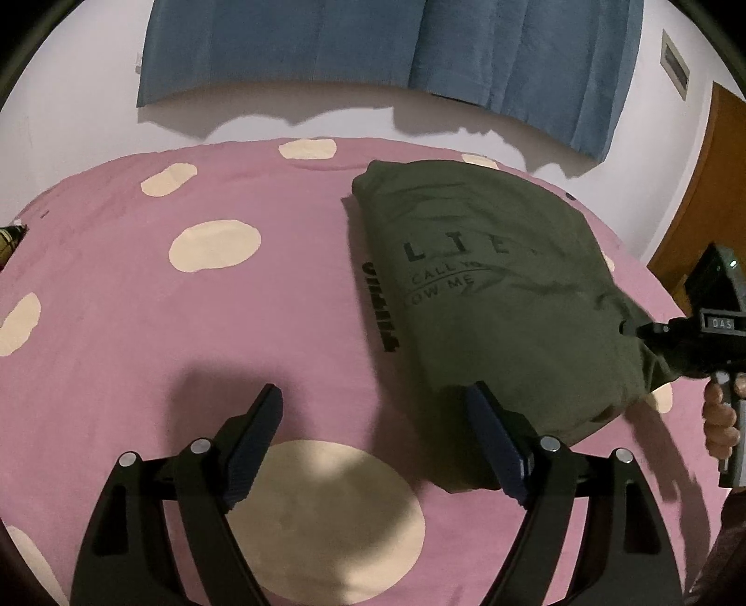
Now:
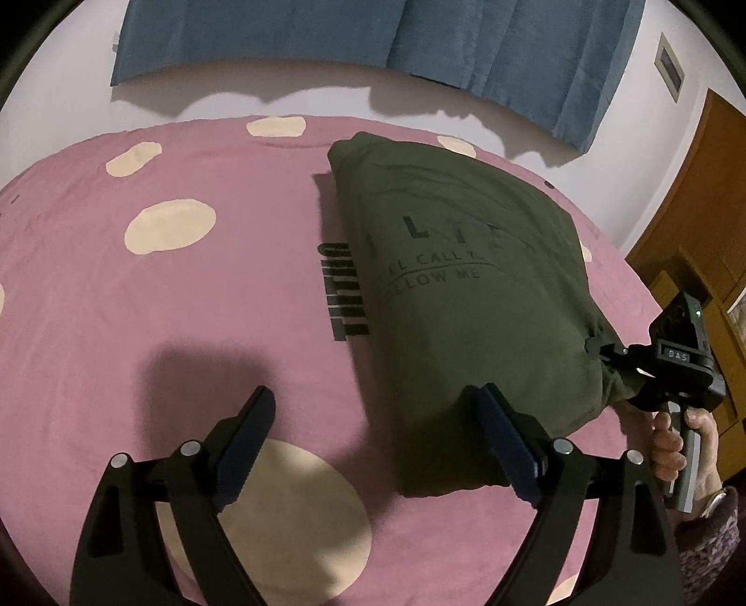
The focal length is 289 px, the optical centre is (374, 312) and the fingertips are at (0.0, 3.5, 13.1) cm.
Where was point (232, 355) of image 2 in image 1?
[280, 363]
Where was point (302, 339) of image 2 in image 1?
[347, 347]
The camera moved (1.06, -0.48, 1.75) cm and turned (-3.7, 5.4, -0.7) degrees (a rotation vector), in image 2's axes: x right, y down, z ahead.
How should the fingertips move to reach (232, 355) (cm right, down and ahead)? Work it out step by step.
Match in image 1: (280, 363)
Lens distortion: too large to triangulate
Estimated depth ≈ 16.0 cm
Right of the camera ≈ -8.6 cm
Down from the camera ≈ 2.6 cm
From the fingertips = (right, down, depth) - fingertips = (-8.6, 2.6, 16.0) - (0.0, 3.5, 13.1) = (-8.6, -0.9, 2.9) cm
Between the fingers? no
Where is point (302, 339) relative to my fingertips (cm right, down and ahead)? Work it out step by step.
Match in image 1: (347, 347)
Lens distortion: too large to triangulate
Estimated depth ≈ 18.1 cm
Right of the camera = (x - centre x) · depth / focal length = (302 - 374) · 18.1 / 289 = -4.5 cm
Down from the camera = (y - centre y) · depth / focal length = (339 - 312) · 18.1 / 289 = 1.7 cm
From the fingertips = (right, down, depth) - fingertips = (-4.5, 1.7, 18.1) - (0.0, 3.5, 13.1) = (-4.5, -1.8, 5.0) cm
Between the fingers? no
